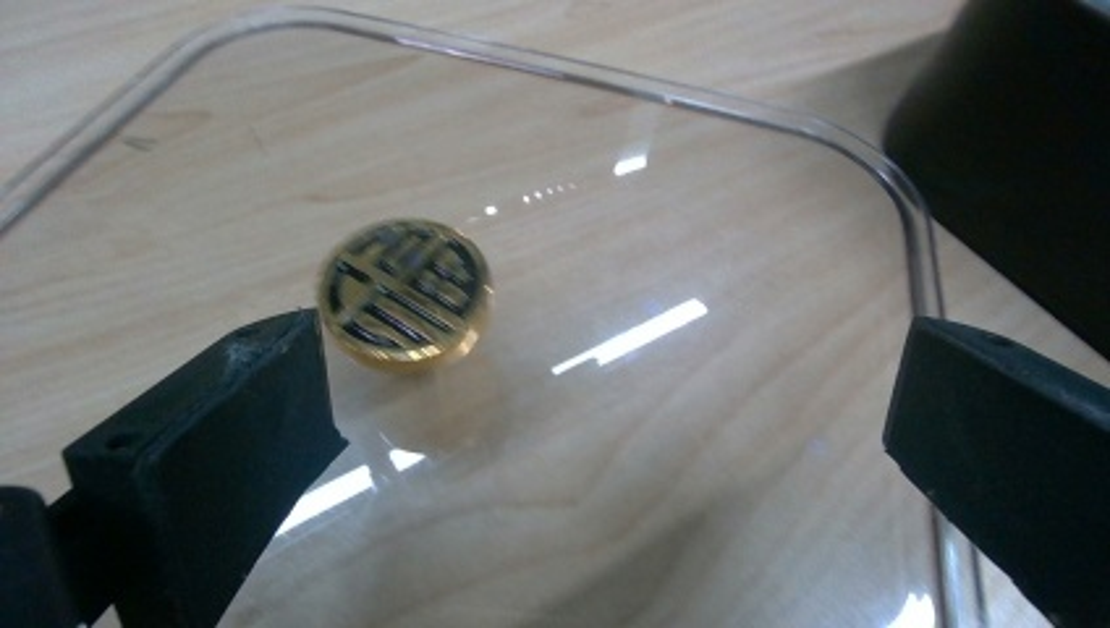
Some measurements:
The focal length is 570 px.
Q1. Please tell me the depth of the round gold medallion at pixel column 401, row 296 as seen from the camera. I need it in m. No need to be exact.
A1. roughly 0.11m

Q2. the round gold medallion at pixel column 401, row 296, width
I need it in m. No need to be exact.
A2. roughly 0.03m

